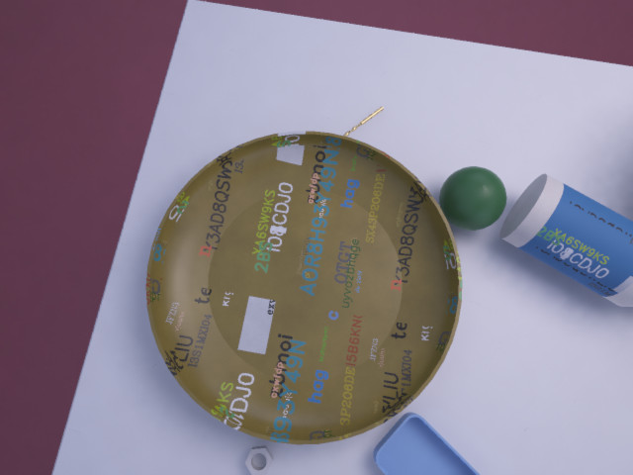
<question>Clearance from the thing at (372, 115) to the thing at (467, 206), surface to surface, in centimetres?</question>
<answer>About 9.9 centimetres.</answer>
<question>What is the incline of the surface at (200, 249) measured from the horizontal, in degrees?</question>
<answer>About 20 degrees.</answer>
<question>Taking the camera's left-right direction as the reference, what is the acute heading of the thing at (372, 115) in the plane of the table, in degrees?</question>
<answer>About 39 degrees.</answer>
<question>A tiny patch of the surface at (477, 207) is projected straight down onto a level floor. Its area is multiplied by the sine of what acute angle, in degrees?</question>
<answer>About 53 degrees.</answer>
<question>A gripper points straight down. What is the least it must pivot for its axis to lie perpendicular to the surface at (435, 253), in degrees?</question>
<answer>About 37 degrees.</answer>
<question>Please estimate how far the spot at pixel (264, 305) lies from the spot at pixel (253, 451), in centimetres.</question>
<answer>About 11.7 centimetres.</answer>
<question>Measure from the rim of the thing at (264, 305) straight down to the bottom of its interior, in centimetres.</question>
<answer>About 3.3 centimetres.</answer>
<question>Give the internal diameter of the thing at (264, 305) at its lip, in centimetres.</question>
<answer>About 25.4 centimetres.</answer>
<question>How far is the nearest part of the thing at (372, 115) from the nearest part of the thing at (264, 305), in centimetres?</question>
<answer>About 2.2 centimetres.</answer>
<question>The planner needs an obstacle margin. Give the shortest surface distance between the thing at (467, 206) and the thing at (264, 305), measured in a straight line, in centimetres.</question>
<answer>About 0.5 centimetres.</answer>
